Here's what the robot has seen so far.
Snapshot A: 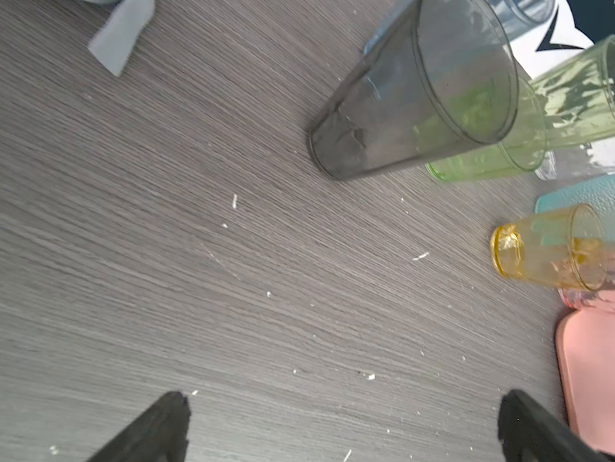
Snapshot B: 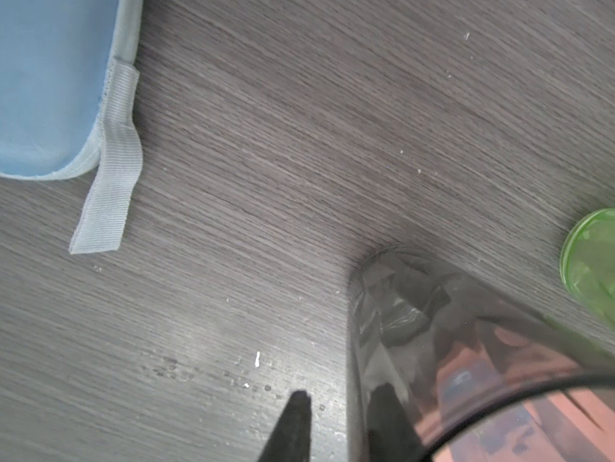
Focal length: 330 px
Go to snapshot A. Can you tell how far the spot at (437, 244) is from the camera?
0.326 m
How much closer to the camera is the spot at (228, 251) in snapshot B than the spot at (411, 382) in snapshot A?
0.100 m
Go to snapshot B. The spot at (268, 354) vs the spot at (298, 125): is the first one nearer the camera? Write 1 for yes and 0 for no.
0
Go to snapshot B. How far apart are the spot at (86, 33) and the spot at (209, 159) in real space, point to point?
0.067 m
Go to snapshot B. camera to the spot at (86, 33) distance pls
0.138 m
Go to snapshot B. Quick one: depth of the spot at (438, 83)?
0.174 m
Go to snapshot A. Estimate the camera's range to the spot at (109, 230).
0.207 m
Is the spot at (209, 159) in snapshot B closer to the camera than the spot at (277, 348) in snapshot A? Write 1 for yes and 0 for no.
1
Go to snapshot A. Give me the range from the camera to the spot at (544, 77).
0.299 m
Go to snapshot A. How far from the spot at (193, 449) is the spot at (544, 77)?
0.418 m
